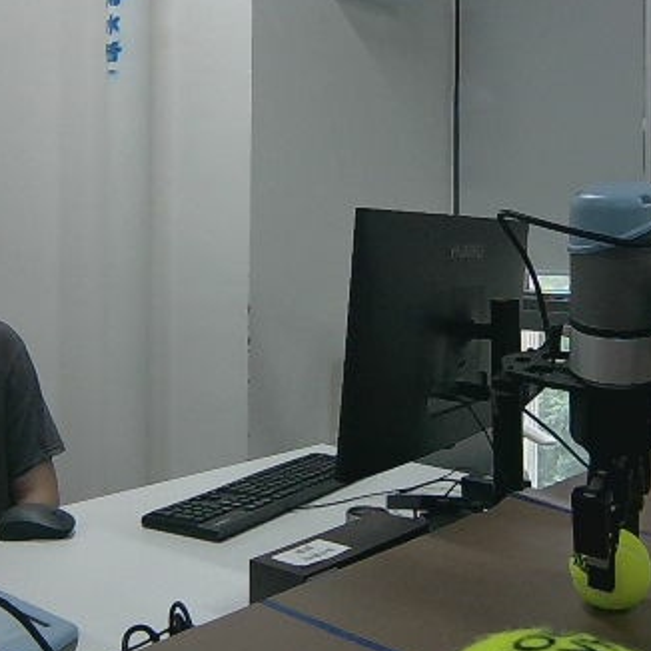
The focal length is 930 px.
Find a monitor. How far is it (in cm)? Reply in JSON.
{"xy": [428, 344], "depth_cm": 120.2}
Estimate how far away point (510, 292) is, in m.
1.409
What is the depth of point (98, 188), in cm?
270.2
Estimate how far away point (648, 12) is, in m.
1.419
